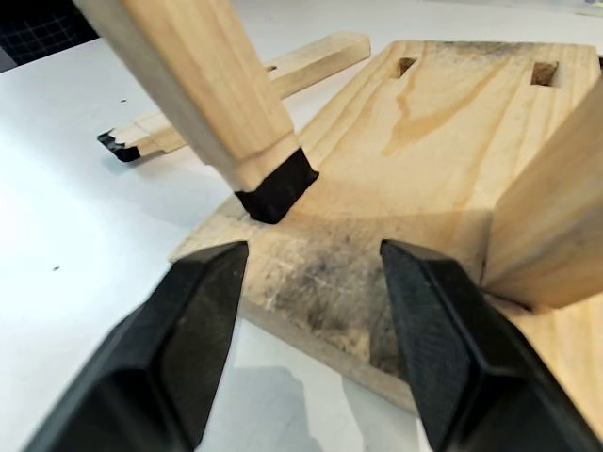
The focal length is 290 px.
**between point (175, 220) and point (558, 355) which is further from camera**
point (175, 220)

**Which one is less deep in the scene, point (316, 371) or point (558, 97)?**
point (316, 371)

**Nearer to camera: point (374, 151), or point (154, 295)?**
point (154, 295)

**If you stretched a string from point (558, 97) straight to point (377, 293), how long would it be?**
approx. 16.7 centimeters

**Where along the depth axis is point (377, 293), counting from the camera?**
approx. 9.9 centimeters

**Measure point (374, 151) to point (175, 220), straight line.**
approx. 12.2 centimeters

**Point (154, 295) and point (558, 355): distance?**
approx. 10.9 centimeters

